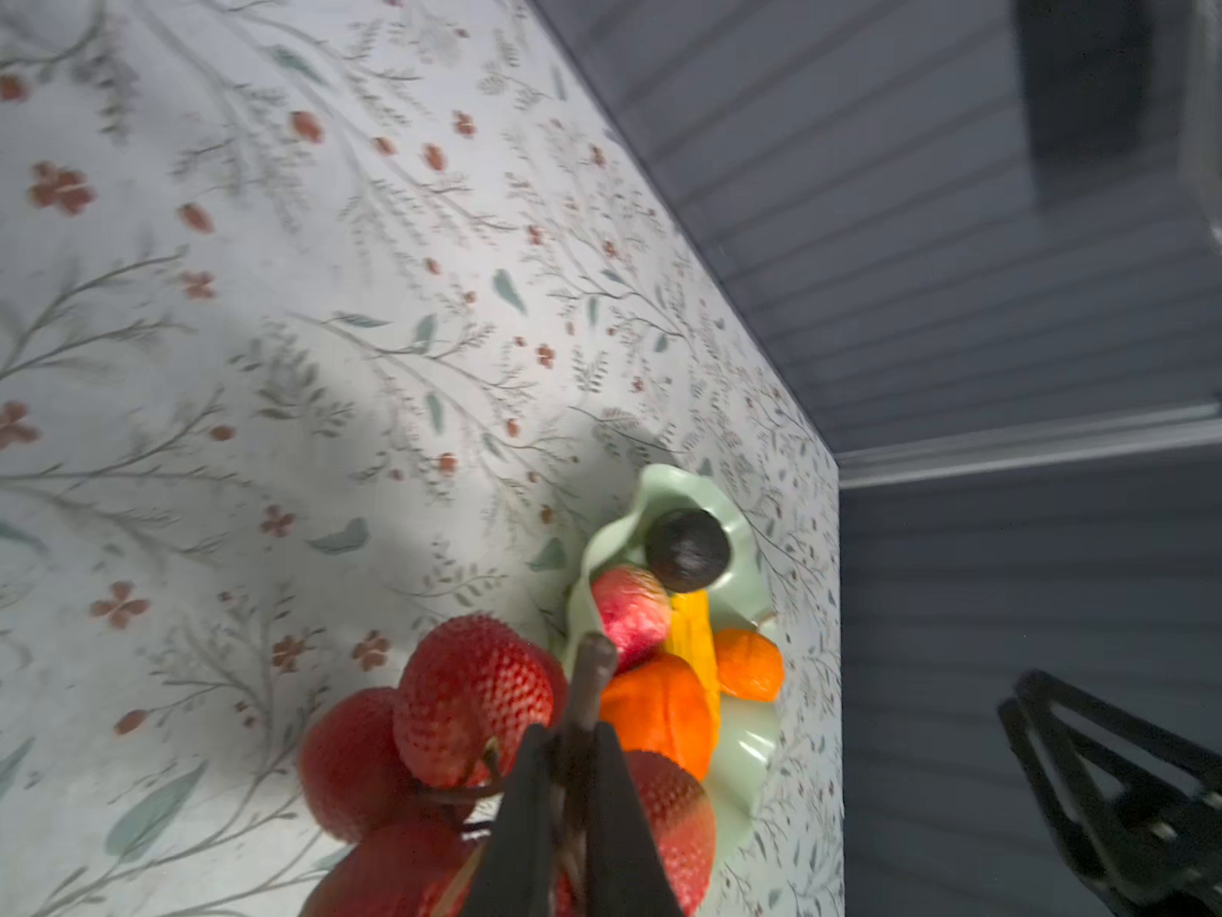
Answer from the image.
**Question:** If I exchange the positions of the dark avocado and the red strawberry at <476, 679>, which way does the red strawberry at <476, 679> travel in this photo, left or right?
1: right
2: left
**Answer:** 1

**Question:** After mirroring the image horizontally, which of the two has the smaller x coordinate, the dark avocado or the red strawberry at <476, 679>?
1: the red strawberry
2: the dark avocado
**Answer:** 2

